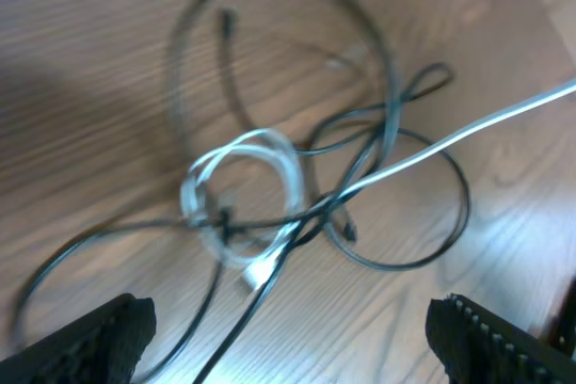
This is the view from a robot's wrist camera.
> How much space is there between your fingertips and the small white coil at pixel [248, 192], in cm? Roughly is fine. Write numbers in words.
Twenty centimetres.
